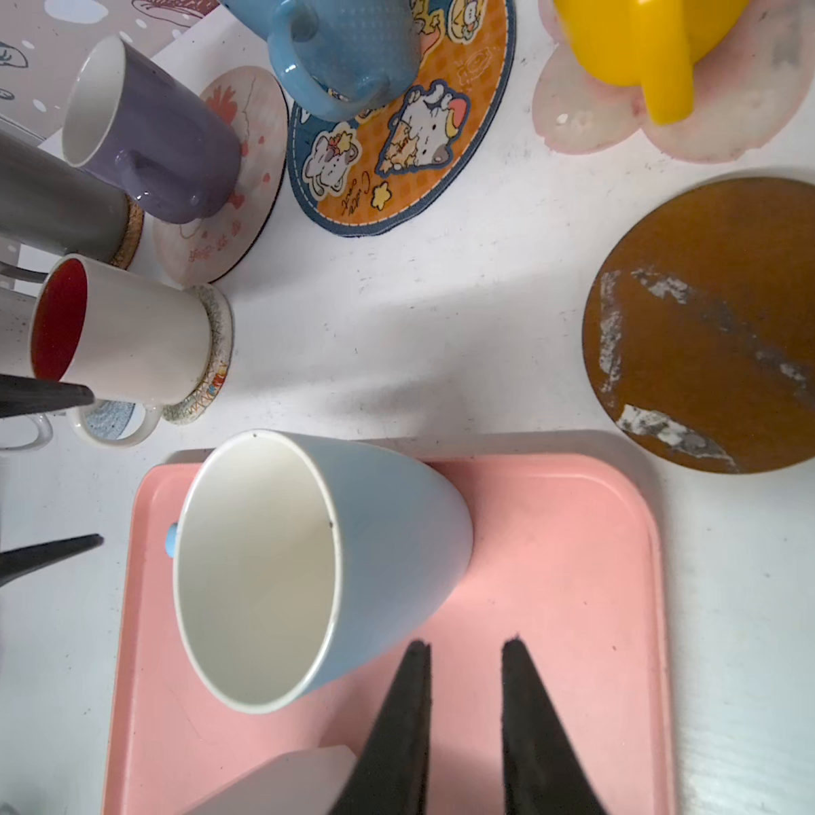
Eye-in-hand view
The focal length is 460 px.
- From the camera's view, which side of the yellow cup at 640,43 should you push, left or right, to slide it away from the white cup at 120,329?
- Left.
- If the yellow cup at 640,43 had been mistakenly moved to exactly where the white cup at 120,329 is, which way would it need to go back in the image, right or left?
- Right.
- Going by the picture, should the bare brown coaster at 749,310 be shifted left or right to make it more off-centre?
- Right.
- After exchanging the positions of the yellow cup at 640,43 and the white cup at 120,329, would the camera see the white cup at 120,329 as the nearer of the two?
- Yes.
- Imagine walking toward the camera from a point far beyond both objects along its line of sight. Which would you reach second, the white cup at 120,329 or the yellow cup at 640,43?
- The yellow cup.
